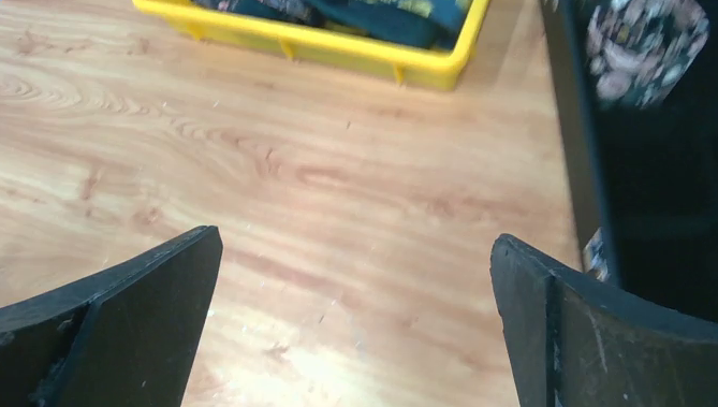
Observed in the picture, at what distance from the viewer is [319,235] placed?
0.42m

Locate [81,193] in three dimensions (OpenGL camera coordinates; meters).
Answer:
(-0.298, 0.011, -0.498)

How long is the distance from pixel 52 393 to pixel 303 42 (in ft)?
1.29

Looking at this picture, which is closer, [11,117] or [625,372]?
[625,372]

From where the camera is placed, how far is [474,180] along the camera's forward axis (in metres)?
0.40

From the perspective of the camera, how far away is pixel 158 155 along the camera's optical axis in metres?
0.49

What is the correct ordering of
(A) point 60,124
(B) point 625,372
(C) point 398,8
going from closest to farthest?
(B) point 625,372 → (C) point 398,8 → (A) point 60,124

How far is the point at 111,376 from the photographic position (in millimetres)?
92

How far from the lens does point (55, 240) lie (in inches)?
19.14

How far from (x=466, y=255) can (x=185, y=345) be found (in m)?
0.29

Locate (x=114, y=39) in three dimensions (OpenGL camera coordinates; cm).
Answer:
(-30.4, 20.5, -56.9)

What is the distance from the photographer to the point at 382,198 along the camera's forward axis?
16.30 inches

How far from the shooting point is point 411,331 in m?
0.37

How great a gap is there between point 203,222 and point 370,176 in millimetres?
169

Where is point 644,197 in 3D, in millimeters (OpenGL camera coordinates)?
(200, 5, -315)

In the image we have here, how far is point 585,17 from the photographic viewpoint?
34.3cm

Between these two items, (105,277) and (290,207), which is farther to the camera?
(290,207)

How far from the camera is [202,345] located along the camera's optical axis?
0.41m

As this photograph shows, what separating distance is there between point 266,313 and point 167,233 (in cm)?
13.5

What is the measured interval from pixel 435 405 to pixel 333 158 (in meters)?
0.23

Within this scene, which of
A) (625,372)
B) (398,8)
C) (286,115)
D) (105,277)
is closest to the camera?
(625,372)

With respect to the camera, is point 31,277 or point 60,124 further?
point 60,124

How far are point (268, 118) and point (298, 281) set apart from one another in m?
0.17
